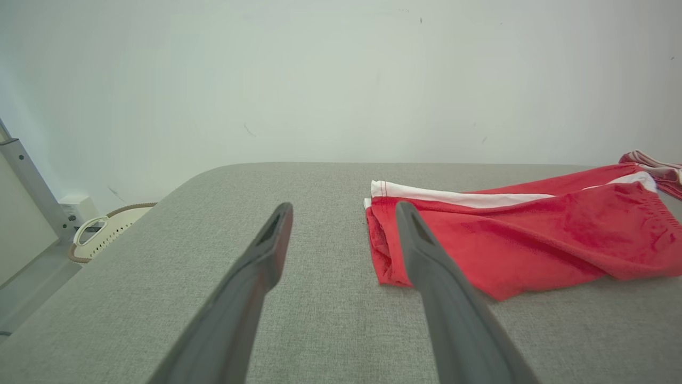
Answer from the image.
Tell me the distance from the camera to pixel (77, 190). Give it in inches. Tell me briefly.
=> 28.1 in or so.
Tell me the distance from the camera to pixel (135, 92). Give it in inches. Tell me briefly.
=> 23.3 in or so.
Tell me the distance from the camera to pixel (133, 124). Give it in inches. Tell me briefly.
=> 24.6 in or so.
Tell me the distance from the camera to pixel (256, 201). Give it in inches. Tell me briefly.
=> 13.7 in or so.
Tell me the distance from the camera to pixel (424, 185). Give it in inches. Tell me briefly.
=> 14.4 in or so.
Tell me the distance from the camera to pixel (551, 127). Give it in inches. Tell me briefly.
=> 22.3 in or so.
How far does pixel (372, 365) lie from the point of view of this shot? Give it in inches. Tell me briefly.
=> Roughly 6.9 in from the viewpoint.
Find the real distance, not the image one, between pixel (135, 92) and pixel (551, 127). Give it in inches. Tell me briefly.
=> That's roughly 37.5 in.
